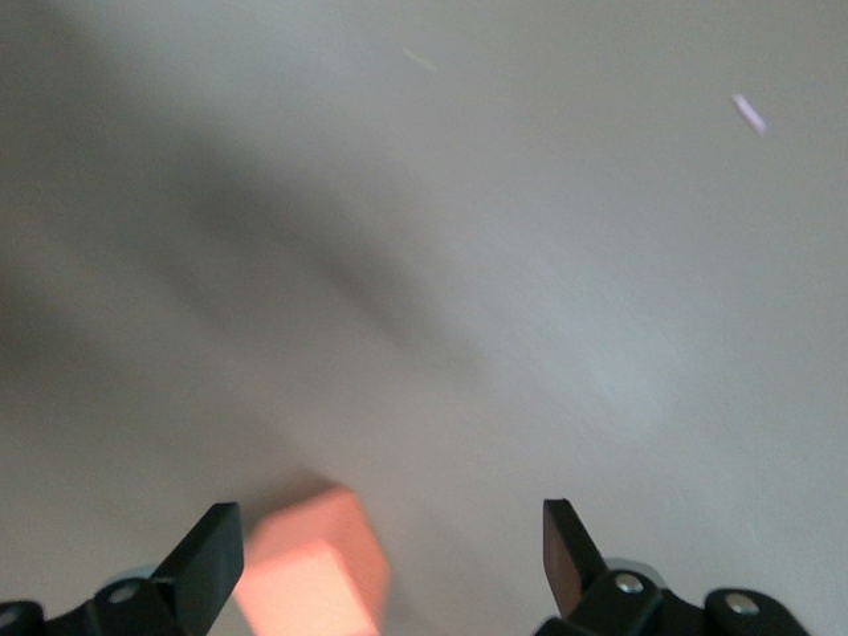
> Lateral offset direction of the orange block at <316, 566> relative to the TCP: left or right?
left
> If I'm looking through this camera, how far away is the orange block at <316, 566> in inches?
10.6
> Point the gripper at the orange block at <316, 566>: going by the camera picture, up or down?
down
